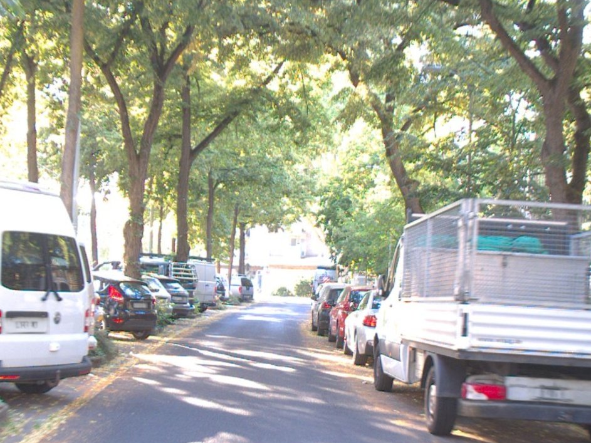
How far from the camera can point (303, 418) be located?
36.3 feet

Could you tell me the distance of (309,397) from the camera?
1350cm

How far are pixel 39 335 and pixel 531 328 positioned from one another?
17.7 ft

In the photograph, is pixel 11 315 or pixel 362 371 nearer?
pixel 11 315

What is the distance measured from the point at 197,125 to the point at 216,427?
3309cm

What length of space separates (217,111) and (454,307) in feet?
101

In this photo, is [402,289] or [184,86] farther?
[184,86]

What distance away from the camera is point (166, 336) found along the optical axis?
26.1m

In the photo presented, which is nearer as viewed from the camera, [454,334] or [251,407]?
[454,334]

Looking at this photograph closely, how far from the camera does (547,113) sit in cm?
1976

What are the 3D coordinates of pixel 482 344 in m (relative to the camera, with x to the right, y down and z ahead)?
(1.70, 1.07, 9.30)

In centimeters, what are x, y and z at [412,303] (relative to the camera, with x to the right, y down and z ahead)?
(136, 92, 1193)

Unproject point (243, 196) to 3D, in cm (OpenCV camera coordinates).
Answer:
(-312, -142, 6017)

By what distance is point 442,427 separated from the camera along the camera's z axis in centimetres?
1046

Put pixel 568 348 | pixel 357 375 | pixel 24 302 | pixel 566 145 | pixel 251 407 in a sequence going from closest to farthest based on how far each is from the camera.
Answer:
1. pixel 568 348
2. pixel 24 302
3. pixel 251 407
4. pixel 357 375
5. pixel 566 145

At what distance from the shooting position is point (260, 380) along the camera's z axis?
1529cm

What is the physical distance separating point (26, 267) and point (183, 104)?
27.5 metres

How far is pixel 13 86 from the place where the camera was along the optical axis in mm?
32263

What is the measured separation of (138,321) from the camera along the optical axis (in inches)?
918

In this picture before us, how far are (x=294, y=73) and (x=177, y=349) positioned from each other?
14.5 metres

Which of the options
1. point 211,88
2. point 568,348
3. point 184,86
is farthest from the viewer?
point 211,88

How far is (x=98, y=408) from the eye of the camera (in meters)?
11.5

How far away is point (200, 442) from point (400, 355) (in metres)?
4.05
